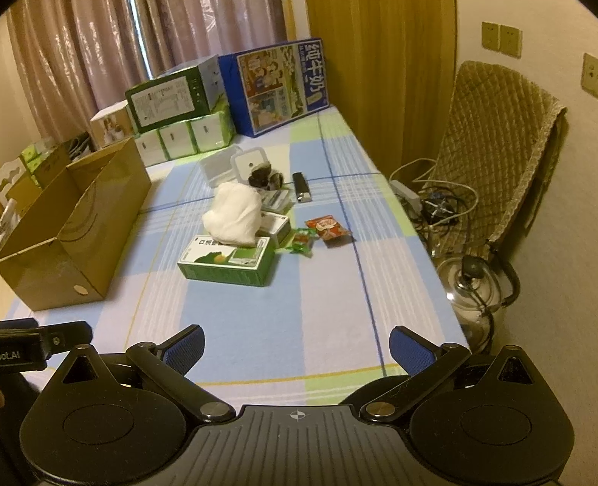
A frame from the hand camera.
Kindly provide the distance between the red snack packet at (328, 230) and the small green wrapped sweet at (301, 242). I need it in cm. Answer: Close to 4.0 cm.
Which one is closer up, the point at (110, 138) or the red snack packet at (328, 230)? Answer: The closer one is the red snack packet at (328, 230).
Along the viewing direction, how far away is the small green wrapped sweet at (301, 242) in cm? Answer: It's roughly 37.0 cm from the lens.
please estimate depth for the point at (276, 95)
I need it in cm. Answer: 65.9 cm or so.
